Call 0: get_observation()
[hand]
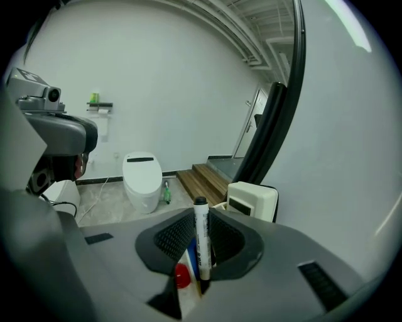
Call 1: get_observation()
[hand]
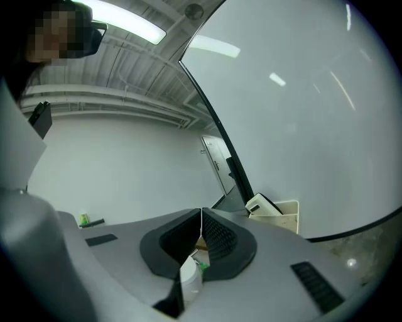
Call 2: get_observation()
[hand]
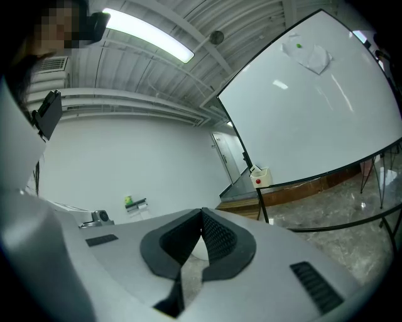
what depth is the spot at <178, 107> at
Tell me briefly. Roughly 1.89 m.
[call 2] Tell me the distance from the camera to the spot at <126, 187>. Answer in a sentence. I'd say 1.14 m.
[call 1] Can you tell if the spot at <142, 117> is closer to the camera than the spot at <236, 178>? no
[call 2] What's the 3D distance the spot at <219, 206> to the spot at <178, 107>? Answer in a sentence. I get 2.51 m.
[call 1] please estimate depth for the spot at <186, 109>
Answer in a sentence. I'd estimate 2.23 m.
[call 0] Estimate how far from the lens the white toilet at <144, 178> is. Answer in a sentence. That's 0.87 m.
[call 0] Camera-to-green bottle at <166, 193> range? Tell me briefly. Roughly 1.16 m.
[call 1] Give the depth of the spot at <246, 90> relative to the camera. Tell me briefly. 0.21 m or so.
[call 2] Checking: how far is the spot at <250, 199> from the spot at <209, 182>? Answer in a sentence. I'd say 1.06 m.
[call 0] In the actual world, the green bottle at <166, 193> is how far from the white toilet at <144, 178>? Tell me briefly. Best guess: 0.39 m.
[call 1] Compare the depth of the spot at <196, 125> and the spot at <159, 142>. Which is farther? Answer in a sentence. The farther one is the spot at <196, 125>.
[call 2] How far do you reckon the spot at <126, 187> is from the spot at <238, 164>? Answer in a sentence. I get 4.16 m.
